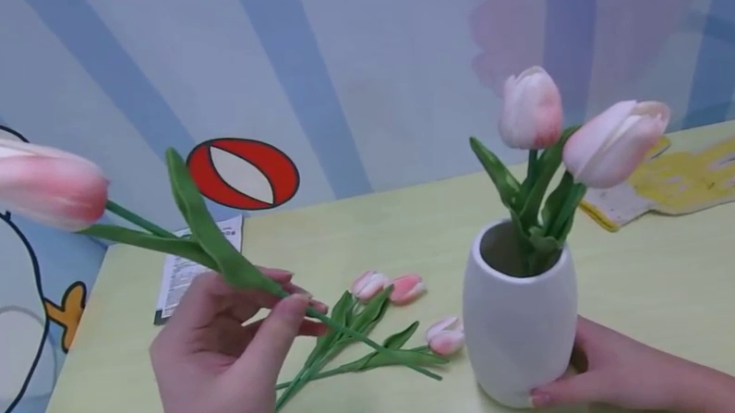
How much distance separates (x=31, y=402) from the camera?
53.1 cm

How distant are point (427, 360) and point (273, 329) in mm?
259

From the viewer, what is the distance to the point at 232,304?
0.30m

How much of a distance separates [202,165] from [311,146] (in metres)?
0.14

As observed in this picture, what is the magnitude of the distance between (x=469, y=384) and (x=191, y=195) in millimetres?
348

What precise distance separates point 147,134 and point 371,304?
0.35m

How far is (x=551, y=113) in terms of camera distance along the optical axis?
0.24 m

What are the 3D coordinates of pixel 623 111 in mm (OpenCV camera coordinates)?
(111, -45, 206)

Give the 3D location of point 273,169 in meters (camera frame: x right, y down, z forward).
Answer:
(-0.123, -0.052, 0.643)

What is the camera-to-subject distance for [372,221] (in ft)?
2.07

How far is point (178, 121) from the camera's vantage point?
22.88 inches

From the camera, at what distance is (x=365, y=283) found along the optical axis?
54.1 centimetres

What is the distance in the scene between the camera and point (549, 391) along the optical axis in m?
0.35

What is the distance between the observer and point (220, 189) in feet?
2.17

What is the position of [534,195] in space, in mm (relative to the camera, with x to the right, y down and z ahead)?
(98, -7, 276)

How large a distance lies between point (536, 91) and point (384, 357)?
35.5 centimetres

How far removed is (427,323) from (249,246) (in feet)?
0.97

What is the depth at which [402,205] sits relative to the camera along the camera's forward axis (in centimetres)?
63.1

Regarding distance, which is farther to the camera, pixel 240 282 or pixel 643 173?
pixel 643 173
